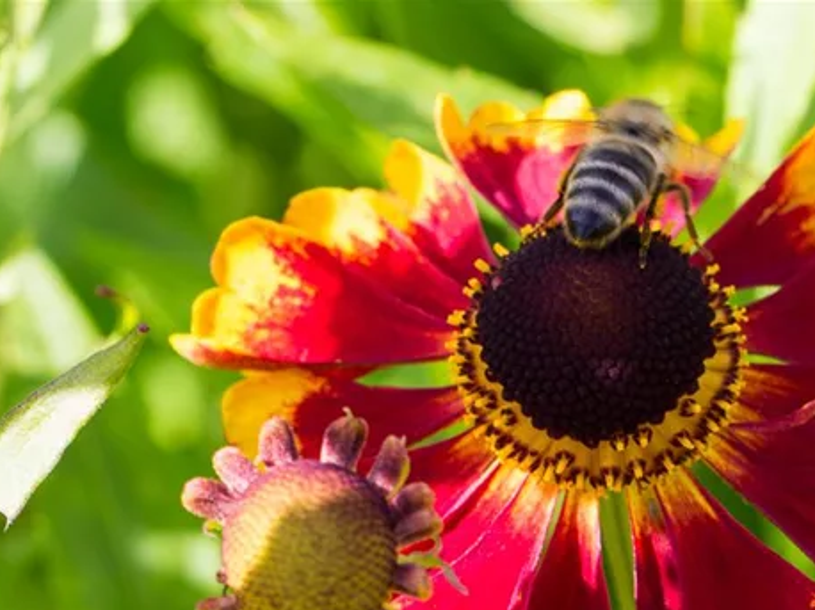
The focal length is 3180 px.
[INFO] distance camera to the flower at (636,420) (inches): 9
